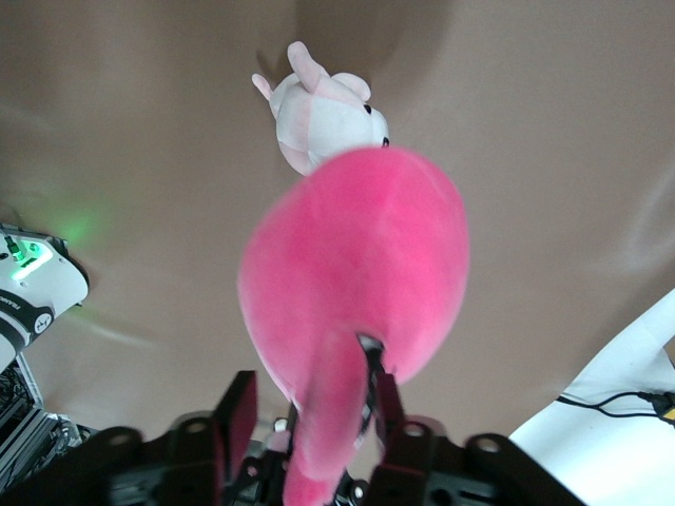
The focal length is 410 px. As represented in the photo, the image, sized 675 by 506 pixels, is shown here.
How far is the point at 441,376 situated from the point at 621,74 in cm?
56.7

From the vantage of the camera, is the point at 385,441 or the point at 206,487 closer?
the point at 206,487

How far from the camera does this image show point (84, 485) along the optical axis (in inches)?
3.61

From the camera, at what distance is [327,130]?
0.372 metres

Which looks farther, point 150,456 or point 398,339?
point 398,339

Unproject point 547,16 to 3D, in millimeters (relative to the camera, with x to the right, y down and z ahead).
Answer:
(207, -241, 404)

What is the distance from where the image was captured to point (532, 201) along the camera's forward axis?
530 mm

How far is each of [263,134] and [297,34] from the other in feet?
0.434

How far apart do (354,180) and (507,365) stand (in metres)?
0.667

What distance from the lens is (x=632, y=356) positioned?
26.19 inches

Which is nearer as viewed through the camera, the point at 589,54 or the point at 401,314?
the point at 401,314

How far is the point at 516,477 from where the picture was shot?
0.314 feet

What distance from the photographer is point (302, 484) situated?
14.3 centimetres

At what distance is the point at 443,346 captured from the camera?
734 mm

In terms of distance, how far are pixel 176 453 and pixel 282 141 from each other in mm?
333

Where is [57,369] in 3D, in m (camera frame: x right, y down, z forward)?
(-0.748, 0.296, 1.071)

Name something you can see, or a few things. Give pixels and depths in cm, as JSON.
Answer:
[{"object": "pink toy", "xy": [364, 265], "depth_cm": 16.6}, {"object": "puppy", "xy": [322, 105], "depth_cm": 36.9}]

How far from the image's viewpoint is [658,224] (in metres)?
0.518
